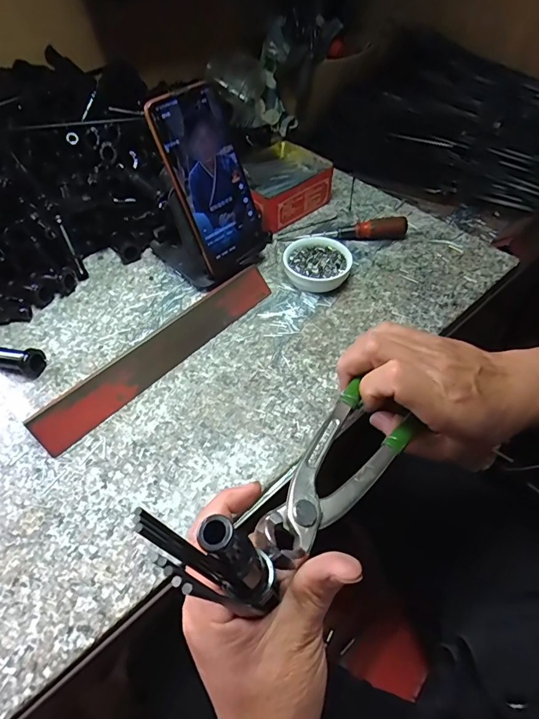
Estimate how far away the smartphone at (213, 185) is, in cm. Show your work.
Edge pixels: (160, 95), (222, 282)
Physical size across the line of sight ~ 19.3 cm
Size in the image = sqrt((222 - 160)**2 + (282 - 95)**2) = 197 px
Focal length ~ 420 px
Depth = focal length * physical size / size in the image = 420 * 19.3 / 197 = 41.1 cm
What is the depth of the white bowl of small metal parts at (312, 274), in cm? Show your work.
Edge pixels: (282, 262), (353, 262)
Physical size across the line of sight ~ 7.6 cm
Size in the image = 353 - 282 = 71 px
Depth = focal length * physical size / size in the image = 420 * 7.6 / 71 = 45.0 cm
